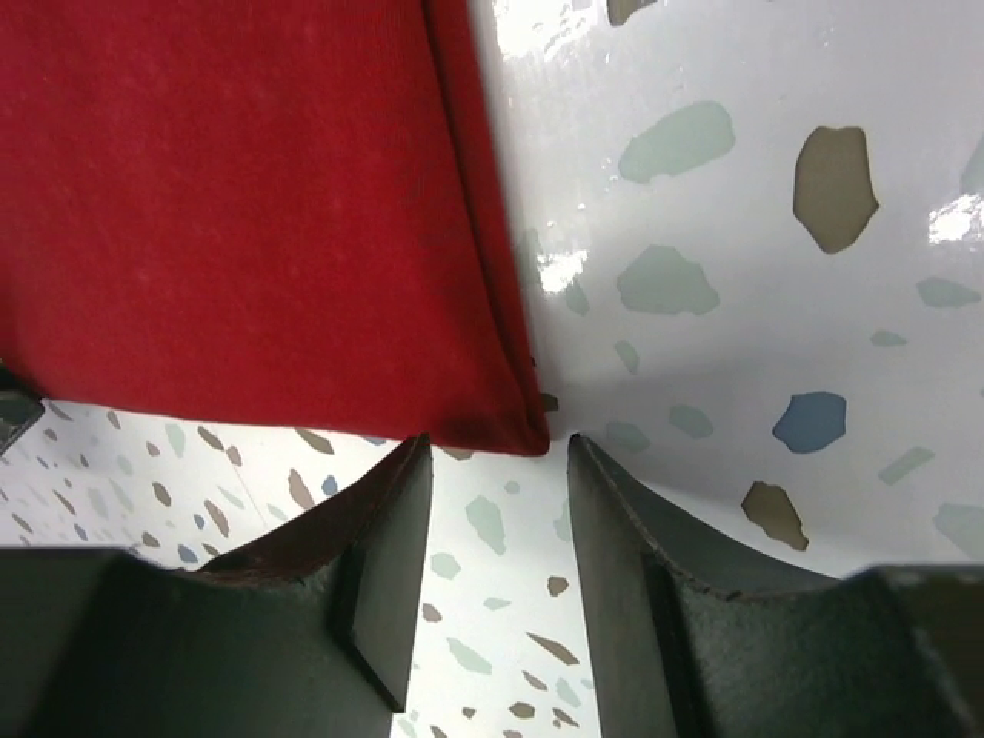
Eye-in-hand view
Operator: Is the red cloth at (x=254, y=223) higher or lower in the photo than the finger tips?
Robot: higher
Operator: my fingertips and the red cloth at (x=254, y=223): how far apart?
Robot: 9 centimeters
